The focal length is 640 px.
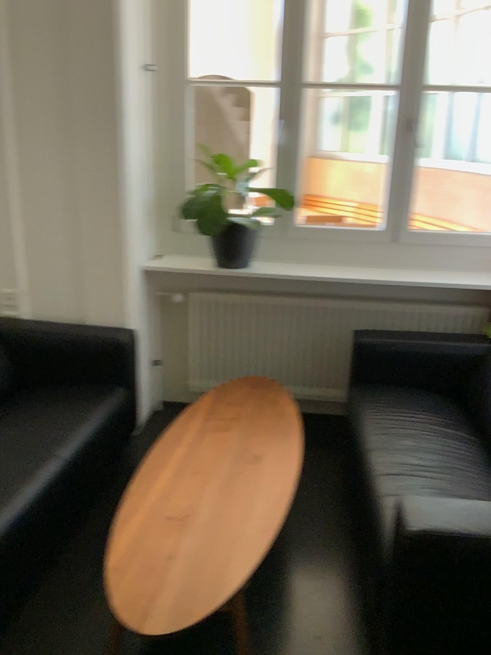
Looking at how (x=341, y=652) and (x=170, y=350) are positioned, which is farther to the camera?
(x=170, y=350)

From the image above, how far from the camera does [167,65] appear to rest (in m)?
3.50

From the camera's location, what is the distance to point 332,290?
11.2 ft

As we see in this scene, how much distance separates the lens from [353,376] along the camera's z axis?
10.4 ft

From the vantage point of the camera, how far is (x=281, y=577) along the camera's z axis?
2382mm

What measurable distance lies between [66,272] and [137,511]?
156 cm

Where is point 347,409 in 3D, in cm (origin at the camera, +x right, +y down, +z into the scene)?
(48, 39, 301)

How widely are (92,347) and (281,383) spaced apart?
111 centimetres

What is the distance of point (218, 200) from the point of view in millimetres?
3300

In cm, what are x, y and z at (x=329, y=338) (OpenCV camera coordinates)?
(46, 6, 353)

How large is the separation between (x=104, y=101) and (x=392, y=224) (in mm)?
1616

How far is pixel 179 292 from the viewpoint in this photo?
3578 millimetres

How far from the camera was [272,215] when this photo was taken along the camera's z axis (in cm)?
341

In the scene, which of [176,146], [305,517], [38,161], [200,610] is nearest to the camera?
[200,610]

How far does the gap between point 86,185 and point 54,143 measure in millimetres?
244

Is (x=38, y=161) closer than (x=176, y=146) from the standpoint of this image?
Yes

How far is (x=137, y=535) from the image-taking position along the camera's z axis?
6.41 feet

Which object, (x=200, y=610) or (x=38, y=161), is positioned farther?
(x=38, y=161)

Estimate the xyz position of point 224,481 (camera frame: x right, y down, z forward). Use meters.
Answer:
(-0.07, 0.55, 2.28)

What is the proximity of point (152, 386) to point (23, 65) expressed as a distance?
5.99ft

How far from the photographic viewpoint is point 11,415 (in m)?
2.72

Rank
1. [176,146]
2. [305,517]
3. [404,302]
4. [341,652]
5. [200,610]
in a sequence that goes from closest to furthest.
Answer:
[200,610] < [341,652] < [305,517] < [404,302] < [176,146]

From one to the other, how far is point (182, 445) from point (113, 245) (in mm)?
1146
